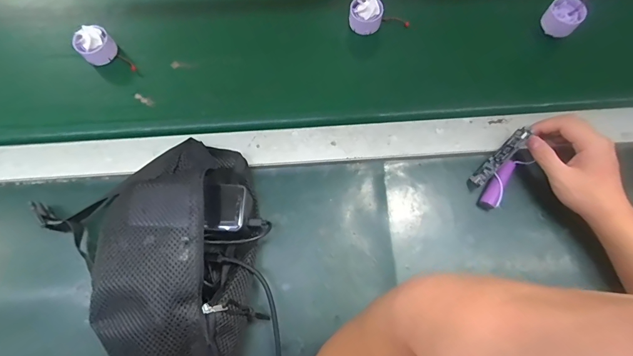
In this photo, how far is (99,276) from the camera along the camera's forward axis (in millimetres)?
355

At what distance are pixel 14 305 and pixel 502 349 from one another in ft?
1.722

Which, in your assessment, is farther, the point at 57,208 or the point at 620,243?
the point at 57,208

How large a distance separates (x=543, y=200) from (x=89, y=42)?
632 mm

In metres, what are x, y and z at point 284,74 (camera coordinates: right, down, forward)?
(-0.046, -0.148, 0.514)

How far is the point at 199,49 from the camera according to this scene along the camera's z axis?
515 mm

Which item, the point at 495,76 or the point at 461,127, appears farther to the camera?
the point at 495,76

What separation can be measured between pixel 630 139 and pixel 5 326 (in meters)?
0.810

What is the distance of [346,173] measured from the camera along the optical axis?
0.460 meters

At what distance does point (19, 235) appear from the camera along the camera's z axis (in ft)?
1.441

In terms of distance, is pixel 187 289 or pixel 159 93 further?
pixel 159 93

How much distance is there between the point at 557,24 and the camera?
486 millimetres

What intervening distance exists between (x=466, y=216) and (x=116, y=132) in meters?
0.472

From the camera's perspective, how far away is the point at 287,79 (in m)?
0.512

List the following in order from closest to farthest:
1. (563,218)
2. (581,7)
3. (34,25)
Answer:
(563,218), (581,7), (34,25)

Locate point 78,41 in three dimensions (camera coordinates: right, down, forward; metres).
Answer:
(-0.325, -0.186, 0.497)

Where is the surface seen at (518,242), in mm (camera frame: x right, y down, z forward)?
(244, 78, 423)

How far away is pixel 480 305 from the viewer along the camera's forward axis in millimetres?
132

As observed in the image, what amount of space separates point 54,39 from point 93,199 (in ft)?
0.876

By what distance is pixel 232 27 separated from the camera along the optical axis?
1.725 feet

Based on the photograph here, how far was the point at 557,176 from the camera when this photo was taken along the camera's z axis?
402 millimetres

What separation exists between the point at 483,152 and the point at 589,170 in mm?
113

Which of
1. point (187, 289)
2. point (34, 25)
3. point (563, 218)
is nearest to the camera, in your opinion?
point (187, 289)
